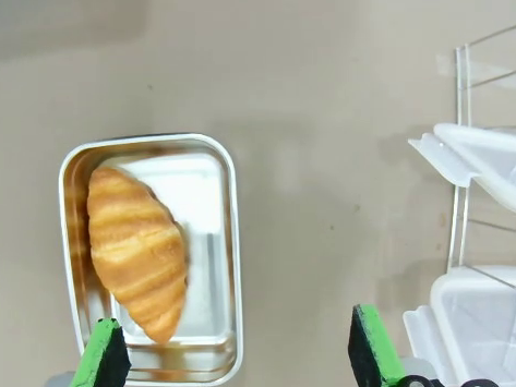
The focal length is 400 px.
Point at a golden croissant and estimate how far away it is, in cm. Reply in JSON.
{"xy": [139, 254], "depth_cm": 27.7}
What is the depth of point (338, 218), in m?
0.313
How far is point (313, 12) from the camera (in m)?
0.287
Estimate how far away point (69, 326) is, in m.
0.344
